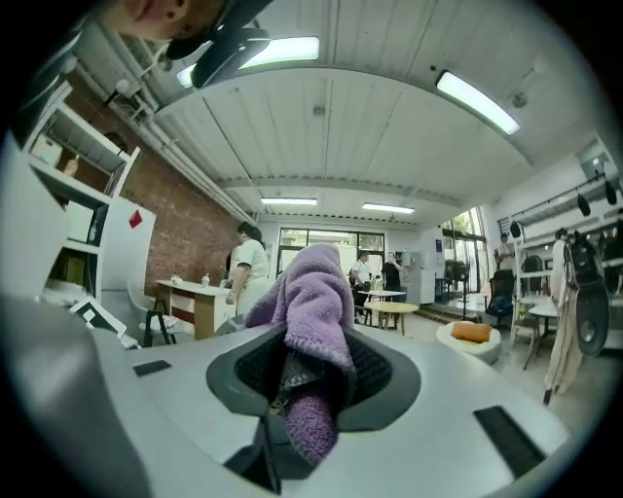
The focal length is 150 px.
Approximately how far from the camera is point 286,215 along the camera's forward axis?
453.8 centimetres

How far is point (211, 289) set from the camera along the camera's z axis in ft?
5.585

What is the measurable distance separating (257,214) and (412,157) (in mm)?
4292

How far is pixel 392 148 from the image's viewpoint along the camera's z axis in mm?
1770

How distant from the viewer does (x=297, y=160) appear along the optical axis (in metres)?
2.250

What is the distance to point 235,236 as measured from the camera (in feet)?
13.189

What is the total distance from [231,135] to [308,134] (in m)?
1.160

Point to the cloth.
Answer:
[311,301]

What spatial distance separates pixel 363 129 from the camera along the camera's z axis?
1.567m

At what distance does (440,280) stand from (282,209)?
18.087 feet

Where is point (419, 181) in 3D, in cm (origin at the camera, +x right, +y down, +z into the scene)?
(202.9, -133.8, 236.3)

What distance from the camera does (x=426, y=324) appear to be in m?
2.593

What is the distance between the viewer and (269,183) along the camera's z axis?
2.722 m

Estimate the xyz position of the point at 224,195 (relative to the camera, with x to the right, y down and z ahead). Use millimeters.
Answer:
(-1916, -1137, 2707)

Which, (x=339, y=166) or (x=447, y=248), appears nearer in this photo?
(x=339, y=166)

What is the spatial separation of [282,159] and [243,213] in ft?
6.586

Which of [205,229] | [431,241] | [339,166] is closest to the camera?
[339,166]
